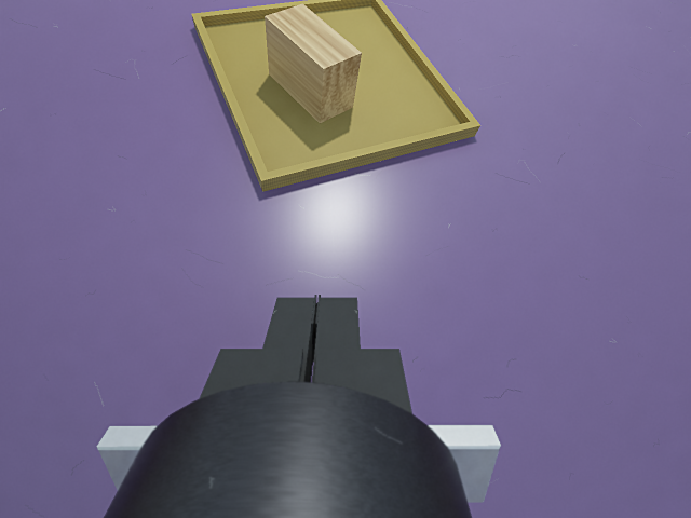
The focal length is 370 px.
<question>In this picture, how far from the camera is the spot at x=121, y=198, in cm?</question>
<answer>It's roughly 23.0 cm from the lens.</answer>
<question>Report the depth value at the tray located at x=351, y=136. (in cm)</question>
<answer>Maybe 27.3 cm.</answer>
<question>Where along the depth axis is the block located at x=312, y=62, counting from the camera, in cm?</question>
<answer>Looks like 24.1 cm.</answer>
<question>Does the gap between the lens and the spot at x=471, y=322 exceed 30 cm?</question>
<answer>No</answer>
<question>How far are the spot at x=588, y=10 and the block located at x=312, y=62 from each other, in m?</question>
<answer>I get 0.368 m.</answer>
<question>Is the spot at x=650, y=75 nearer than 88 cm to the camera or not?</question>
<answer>Yes</answer>
